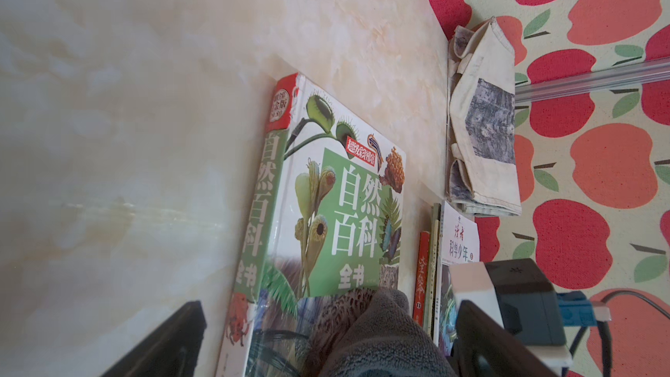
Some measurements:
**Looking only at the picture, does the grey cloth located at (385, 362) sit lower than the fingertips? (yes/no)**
Yes

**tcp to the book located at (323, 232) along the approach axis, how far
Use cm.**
8.8

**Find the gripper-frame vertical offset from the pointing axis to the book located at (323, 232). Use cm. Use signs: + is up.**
-4.1

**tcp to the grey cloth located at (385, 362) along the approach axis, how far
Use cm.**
2.8

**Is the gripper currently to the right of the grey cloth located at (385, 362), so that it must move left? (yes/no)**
No

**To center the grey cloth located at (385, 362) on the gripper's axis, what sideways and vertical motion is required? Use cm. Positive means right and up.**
[3.3, -8.4]

